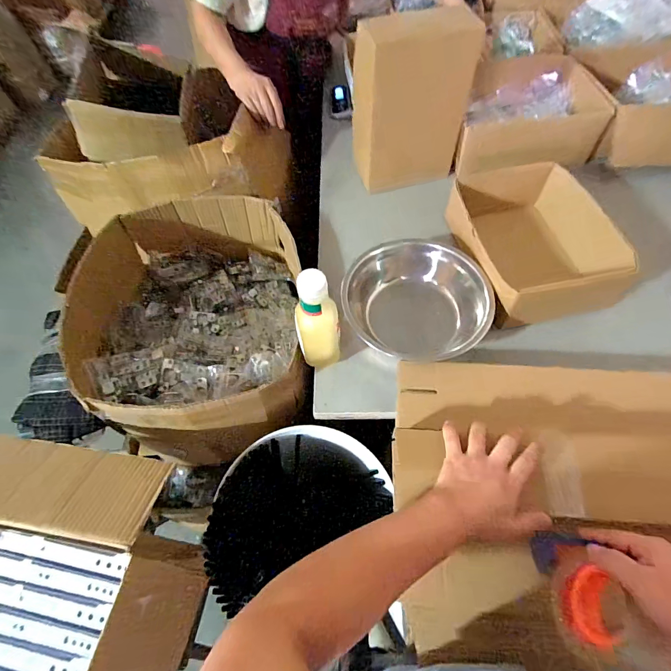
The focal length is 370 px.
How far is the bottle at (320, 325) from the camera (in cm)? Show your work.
Edges: (307, 268), (325, 367)
Actual span: about 15.2 cm
Span in the image = sqrt((325 - 307)^2 + (367 - 268)^2) = 101 px
Distance = focal length * actual span / span in the image = 370 * 15.2 / 101 = 55.7 cm
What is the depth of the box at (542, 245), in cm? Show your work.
Edges: (500, 168), (586, 312)
Actual span: about 32.0 cm
Span in the image = sqrt((586 - 500)^2 + (312 - 168)^2) = 168 px
Distance = focal length * actual span / span in the image = 370 * 32.0 / 168 = 70.5 cm
